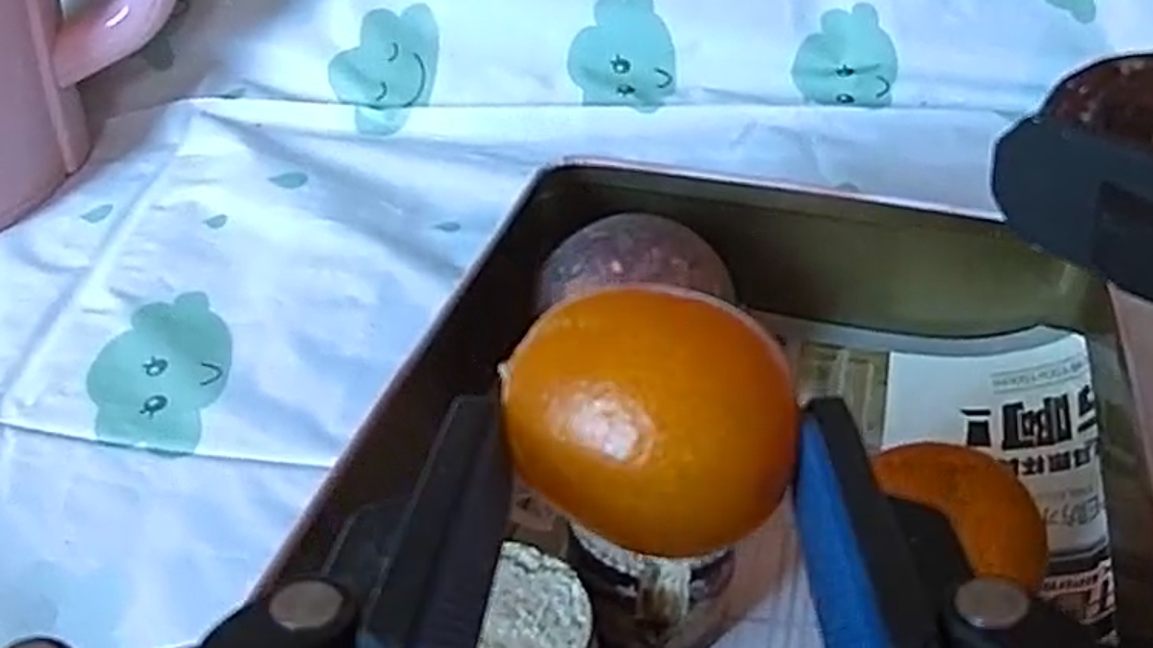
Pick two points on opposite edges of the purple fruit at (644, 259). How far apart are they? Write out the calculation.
Real span: about 4.1 cm
Opposite edges: (542, 265), (717, 256)
Span in the image = sqrt((717 - 542)^2 + (265 - 256)^2) = 175 px
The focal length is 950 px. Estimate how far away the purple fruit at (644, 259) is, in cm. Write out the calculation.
Distance from the camera = focal length * real span / span in the image = 950 * 4.1 / 175 = 22.3 cm
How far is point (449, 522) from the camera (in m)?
0.092
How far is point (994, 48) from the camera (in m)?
0.389
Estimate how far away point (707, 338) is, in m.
0.116
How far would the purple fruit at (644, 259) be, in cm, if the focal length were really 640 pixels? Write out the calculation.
Distance from the camera = focal length * real span / span in the image = 640 * 4.1 / 175 = 15.0 cm
